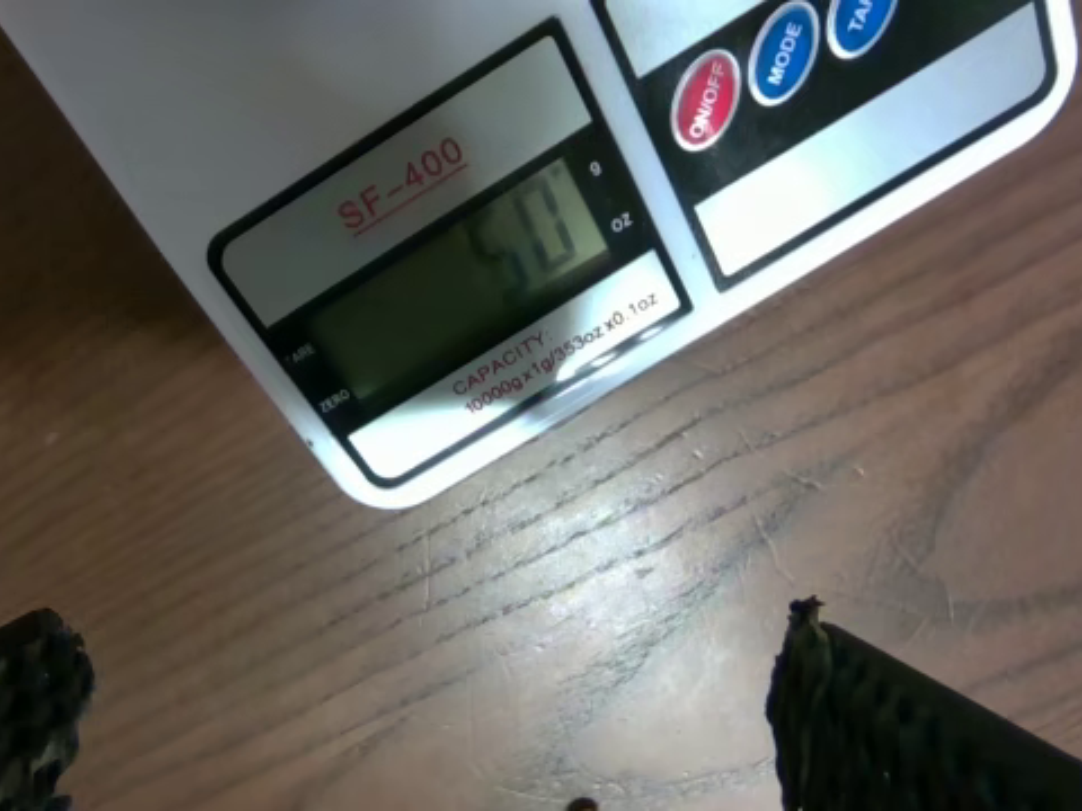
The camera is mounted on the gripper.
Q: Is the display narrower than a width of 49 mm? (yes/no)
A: yes
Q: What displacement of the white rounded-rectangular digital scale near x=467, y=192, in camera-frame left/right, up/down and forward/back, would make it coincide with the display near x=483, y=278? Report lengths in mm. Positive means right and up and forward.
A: (+3, -13, +6)
